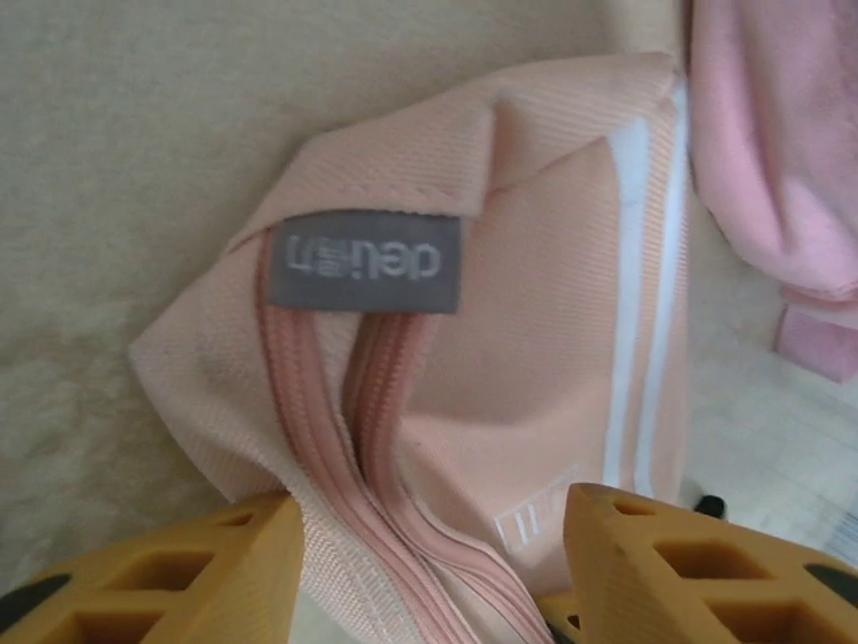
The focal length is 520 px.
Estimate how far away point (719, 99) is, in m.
0.113
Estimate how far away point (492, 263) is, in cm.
9.7
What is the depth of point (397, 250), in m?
0.068
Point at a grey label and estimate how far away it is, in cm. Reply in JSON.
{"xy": [365, 262], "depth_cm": 6.8}
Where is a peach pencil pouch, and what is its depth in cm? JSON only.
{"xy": [510, 362], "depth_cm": 10.9}
